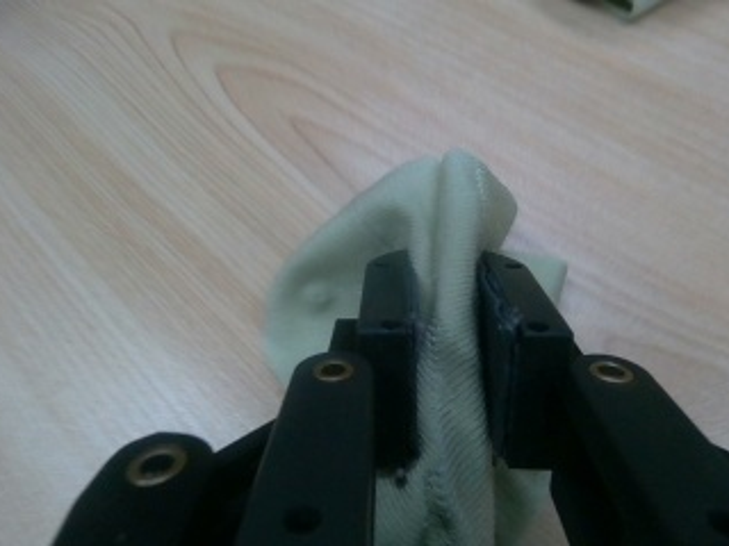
Q1. In three-dimensional space, how far apart are pixel (146, 305) and pixel (509, 362) (inches)? A rough figure will do. Digits only.
A1. 4

Q2. The pale green cloth at (447, 214) — depth (inches)? A rough figure will do. Digits only.
A2. 4

Q3. does pixel (652, 174) sit closer to the lens than pixel (313, 114) does
A3. yes

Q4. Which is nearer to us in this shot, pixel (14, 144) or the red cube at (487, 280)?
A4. red cube not visible

